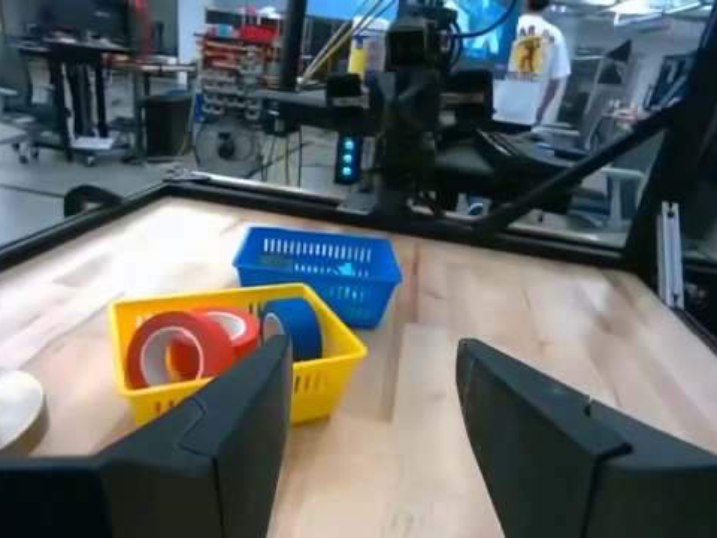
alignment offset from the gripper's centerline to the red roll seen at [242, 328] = 7 cm left; 9 cm down
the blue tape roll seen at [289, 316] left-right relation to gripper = left
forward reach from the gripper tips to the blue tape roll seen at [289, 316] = 22 cm
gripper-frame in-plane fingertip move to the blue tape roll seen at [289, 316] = 4 cm left; 9 cm down
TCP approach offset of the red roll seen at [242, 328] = 21 cm
